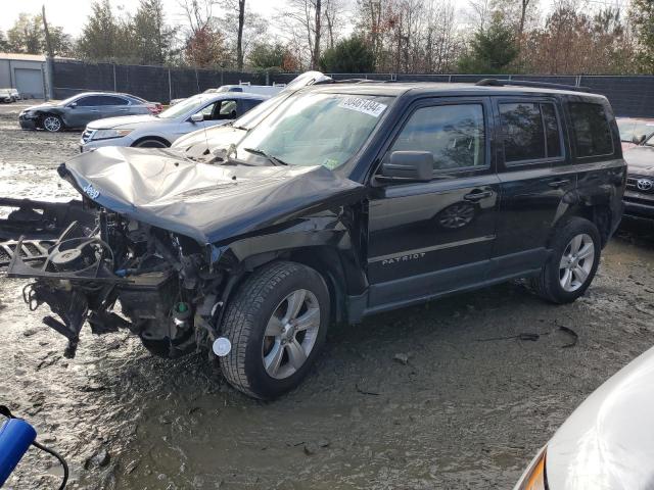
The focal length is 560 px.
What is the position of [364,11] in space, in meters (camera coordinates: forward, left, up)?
(35.03, -2.32, 14.52)

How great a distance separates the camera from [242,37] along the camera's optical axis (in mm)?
39562

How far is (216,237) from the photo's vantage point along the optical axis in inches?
108

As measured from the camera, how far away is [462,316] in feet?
15.8

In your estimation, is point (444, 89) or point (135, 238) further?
point (444, 89)

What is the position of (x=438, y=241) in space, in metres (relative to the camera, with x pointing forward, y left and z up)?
(3.99, -0.79, 0.03)

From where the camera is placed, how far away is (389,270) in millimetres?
3781

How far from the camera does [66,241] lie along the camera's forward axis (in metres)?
3.33

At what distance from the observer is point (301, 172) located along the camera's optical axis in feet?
11.1

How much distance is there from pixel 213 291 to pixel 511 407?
6.46ft

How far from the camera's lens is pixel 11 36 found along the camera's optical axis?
233 ft

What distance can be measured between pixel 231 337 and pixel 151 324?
53cm

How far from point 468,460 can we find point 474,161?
7.02 feet

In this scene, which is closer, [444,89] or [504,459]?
[504,459]

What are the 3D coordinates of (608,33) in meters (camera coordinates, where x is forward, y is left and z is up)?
(28.34, -14.16, 10.67)

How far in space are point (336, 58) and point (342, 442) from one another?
2702 cm

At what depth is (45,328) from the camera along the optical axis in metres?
4.20

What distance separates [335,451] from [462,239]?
1870 millimetres

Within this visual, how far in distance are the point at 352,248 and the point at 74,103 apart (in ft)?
59.7

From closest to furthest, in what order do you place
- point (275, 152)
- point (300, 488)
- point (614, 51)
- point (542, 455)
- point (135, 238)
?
point (542, 455), point (300, 488), point (135, 238), point (275, 152), point (614, 51)

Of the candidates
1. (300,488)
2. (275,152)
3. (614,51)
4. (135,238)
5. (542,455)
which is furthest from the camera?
(614,51)

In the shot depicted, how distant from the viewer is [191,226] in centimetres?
279

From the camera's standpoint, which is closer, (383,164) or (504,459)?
(504,459)
